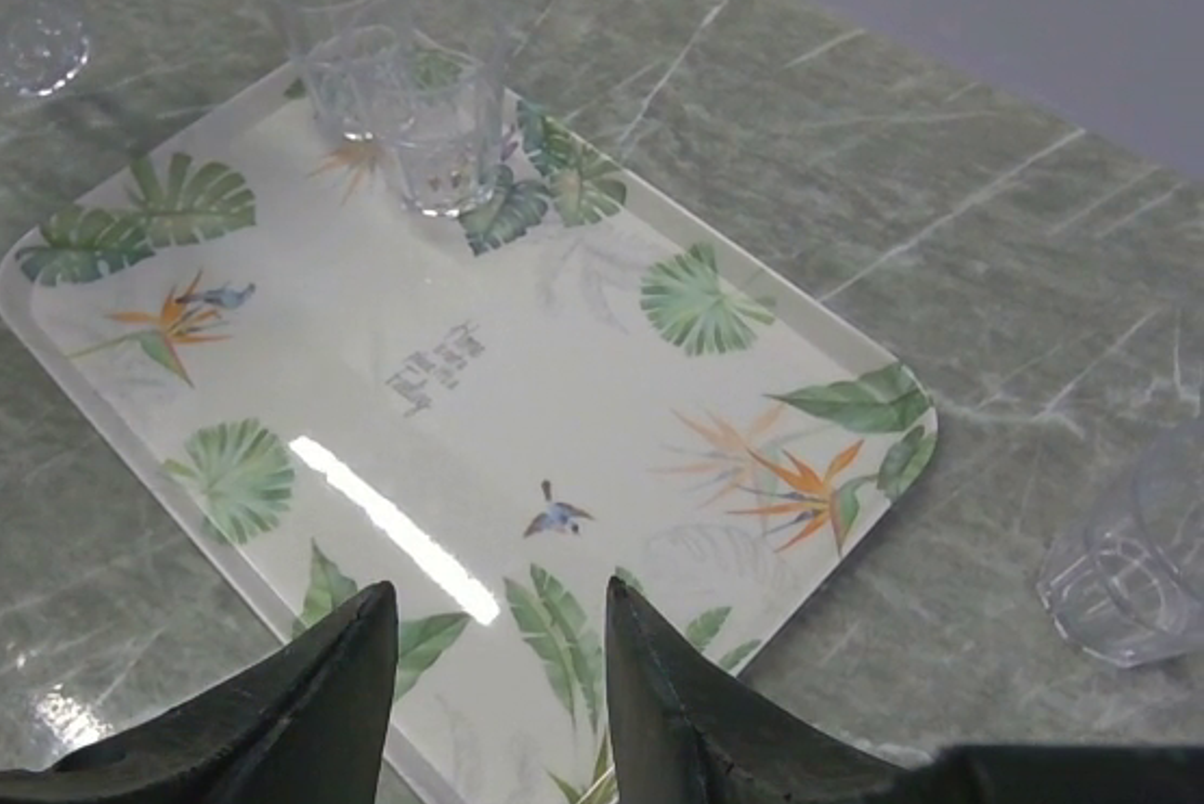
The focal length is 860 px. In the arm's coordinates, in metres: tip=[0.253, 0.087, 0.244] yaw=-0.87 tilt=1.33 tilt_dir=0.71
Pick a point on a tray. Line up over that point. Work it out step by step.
Tray: at (499, 410)
Going straight down, the gripper lands at: (546, 785)
Error right in the image: about -0.022 m
Error up in the image: about 0.181 m
Image right, in the arm's axes = (cos(yaw), sin(yaw)) = (cos(-0.87), sin(-0.87)) = (0.645, -0.764)
Image up, in the arm's axes = (-sin(yaw), cos(yaw)) = (0.764, 0.645)
Move = error right * image right + error up * image up = -0.022 * (0.645, -0.764) + 0.181 * (0.764, 0.645) = (0.124, 0.134) m
Goal = tip + move = (0.253, 0.087) + (0.124, 0.134) = (0.377, 0.221) m
Length of the move = sqrt(0.124^2 + 0.134^2) = 0.183 m
Already lined up (within 0.02 m)? 0.183 >= 0.02, so no
